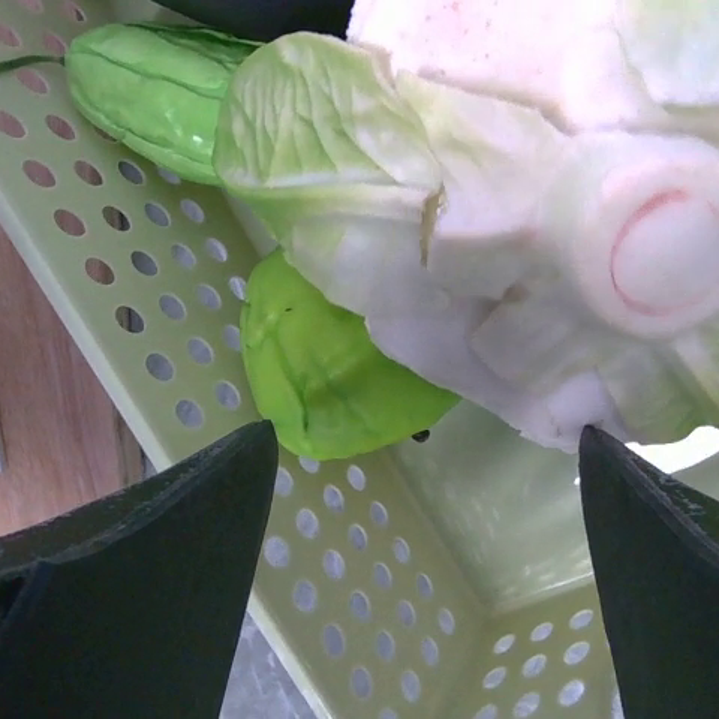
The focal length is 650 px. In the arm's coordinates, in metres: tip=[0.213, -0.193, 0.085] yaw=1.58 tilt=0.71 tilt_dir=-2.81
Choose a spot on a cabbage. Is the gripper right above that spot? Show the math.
Cabbage: at (572, 190)
Where the gripper would land: (454, 411)
Error right in the picture ≈ 0.033 m
Error up in the picture ≈ 0.055 m
Picture right, in the arm's axes = (cos(yaw), sin(yaw)) = (cos(1.58), sin(1.58)) = (-0.009, 1.000)
Picture up, in the arm's axes = (-sin(yaw), cos(yaw)) = (-1.000, -0.009)
Move = error right · picture right + error up · picture up = 0.033 · (-0.009, 1.000) + 0.055 · (-1.000, -0.009) = (-0.055, 0.033) m
Goal = tip + move = (0.213, -0.193) + (-0.055, 0.033) = (0.158, -0.160) m
Length of the move = √((-0.055)² + 0.033²) = 0.064 m
Lined up (within 0.02 m)? 0.064 ≥ 0.02, so no
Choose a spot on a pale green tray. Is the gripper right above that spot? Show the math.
Pale green tray: at (426, 560)
Where the gripper would land: (454, 411)
Error right in the picture ≈ -0.021 m
Error up in the picture ≈ -0.069 m
Picture right, in the arm's axes = (cos(yaw), sin(yaw)) = (cos(1.58), sin(1.58)) = (-0.009, 1.000)
Picture up, in the arm's axes = (-sin(yaw), cos(yaw)) = (-1.000, -0.009)
Move = error right · picture right + error up · picture up = -0.021 · (-0.009, 1.000) + (-0.069) · (-1.000, -0.009) = (0.069, -0.020) m
Goal = tip + move = (0.213, -0.193) + (0.069, -0.020) = (0.282, -0.213) m
Length of the move = √(0.069² + (-0.020)²) = 0.072 m
Lined up (within 0.02 m)? 0.072 ≥ 0.02, so no
